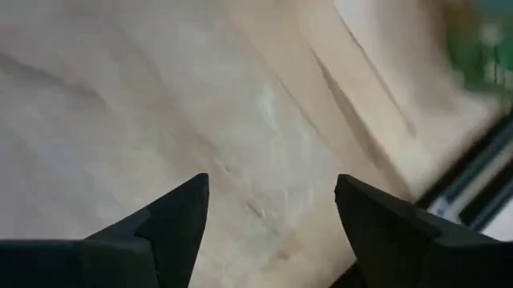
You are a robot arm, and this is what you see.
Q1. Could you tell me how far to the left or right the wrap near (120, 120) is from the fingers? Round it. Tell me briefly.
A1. Probably 12 centimeters left.

